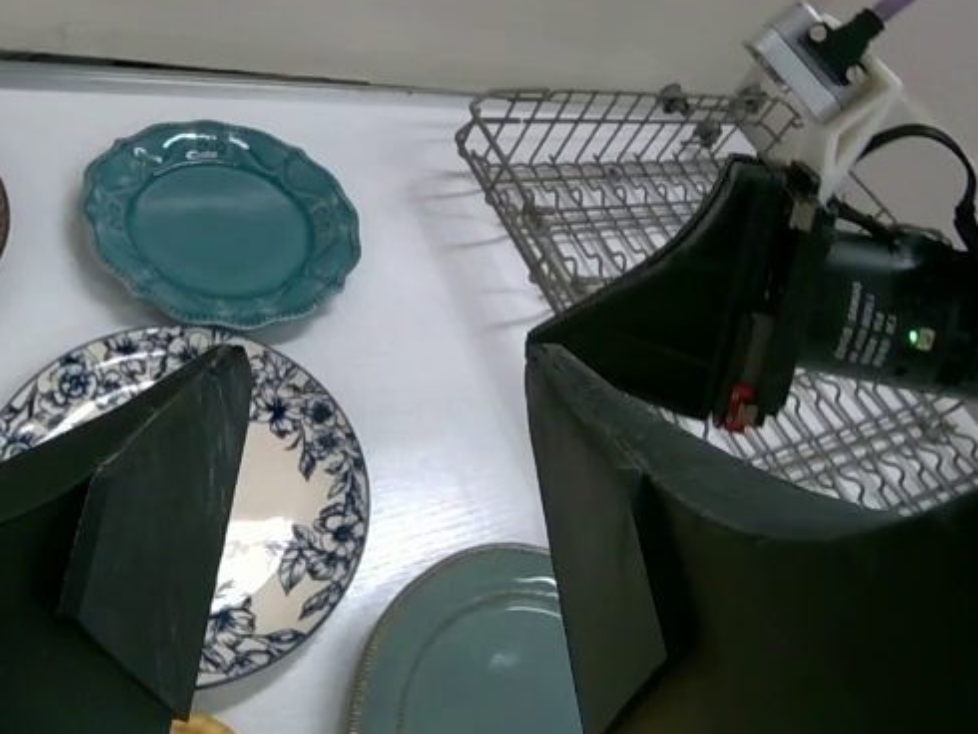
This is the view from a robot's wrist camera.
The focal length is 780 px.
Horizontal side of the grey-blue plate near 464,661 where the fingertips appear: left
direction to move the floral plate near 300,509 to reach the grey-blue plate near 464,661, left or right: right
Vertical direction of the floral plate near 300,509 from the grey-blue plate near 464,661 in the frame: up
